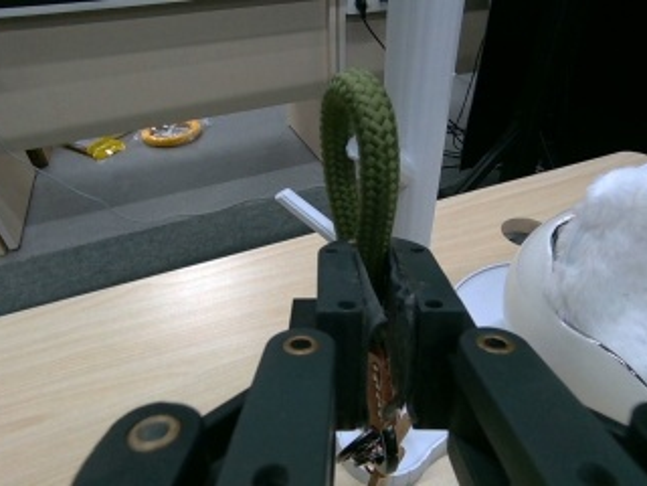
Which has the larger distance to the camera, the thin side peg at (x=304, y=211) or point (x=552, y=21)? point (x=552, y=21)
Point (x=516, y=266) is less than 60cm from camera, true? yes
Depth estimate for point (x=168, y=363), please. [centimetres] 31cm
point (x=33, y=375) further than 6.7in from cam yes
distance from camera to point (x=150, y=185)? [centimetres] 177cm
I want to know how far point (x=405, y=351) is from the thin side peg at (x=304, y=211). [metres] 0.10m
